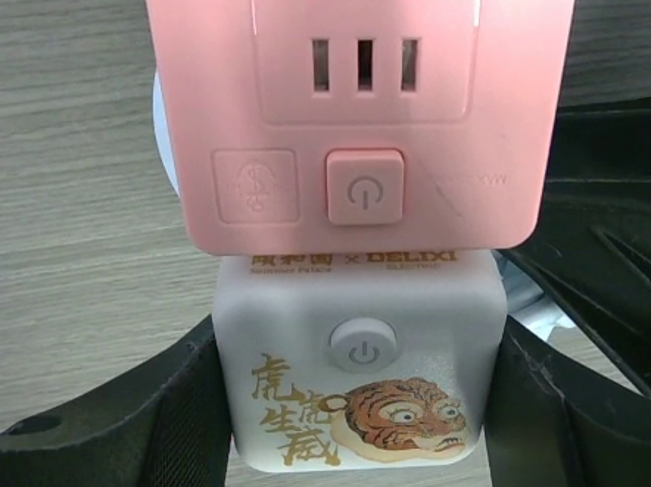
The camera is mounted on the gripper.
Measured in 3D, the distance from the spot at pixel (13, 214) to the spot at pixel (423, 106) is 15.7 cm.
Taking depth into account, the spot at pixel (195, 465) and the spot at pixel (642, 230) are 11.1 cm apart.
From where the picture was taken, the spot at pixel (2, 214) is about 19.3 cm away.
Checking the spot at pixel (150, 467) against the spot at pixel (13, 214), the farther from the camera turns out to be the spot at pixel (13, 214).
